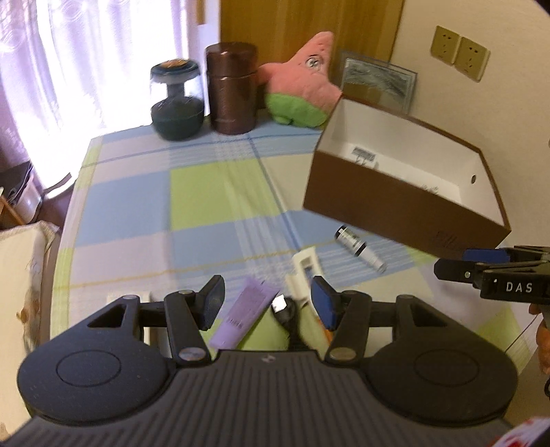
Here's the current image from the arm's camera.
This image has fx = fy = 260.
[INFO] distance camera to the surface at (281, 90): 50.9 centimeters
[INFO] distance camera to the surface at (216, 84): 46.0 centimeters
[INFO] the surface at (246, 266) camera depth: 34.5 centimeters
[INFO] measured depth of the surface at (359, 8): 46.0 centimeters
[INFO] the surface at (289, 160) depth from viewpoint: 49.8 centimeters
